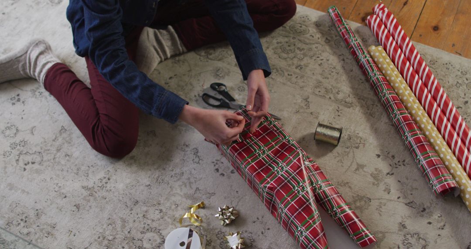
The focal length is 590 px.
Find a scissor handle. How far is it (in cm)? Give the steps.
Location: (217, 99)
Edge pixels: (201, 96), (230, 106)
Size in the image = √((230 - 201)² + (106 - 96)²) = 31 px
Real size ≈ 8.6 cm
Distance = focal length · real size / size in the image = 590 · 8.6 / 31 = 163.7 cm
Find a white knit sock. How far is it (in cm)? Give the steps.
Location: (157, 47)
Edge pixels: (135, 63), (176, 34)
Size in the image = √((176 - 135)² + (63 - 34)²) = 50 px
Real size ≈ 14.3 cm
Distance = focal length · real size / size in the image = 590 · 14.3 / 50 = 168.7 cm
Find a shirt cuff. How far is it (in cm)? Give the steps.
Location: (169, 107)
Edge pixels: (158, 117), (180, 97)
Size in the image = √((180 - 158)² + (117 - 97)²) = 30 px
Real size ≈ 7.0 cm
Distance = focal length · real size / size in the image = 590 · 7.0 / 30 = 137.7 cm
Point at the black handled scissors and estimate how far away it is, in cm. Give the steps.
Location: (223, 102)
Edge pixels: (203, 93), (280, 119)
Size in the image = √((280 - 203)² + (119 - 93)²) = 81 px
Real size ≈ 22.6 cm
Distance = focal length · real size / size in the image = 590 · 22.6 / 81 = 164.6 cm
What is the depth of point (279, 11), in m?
1.744
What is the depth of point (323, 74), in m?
1.696
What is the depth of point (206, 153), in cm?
157.2
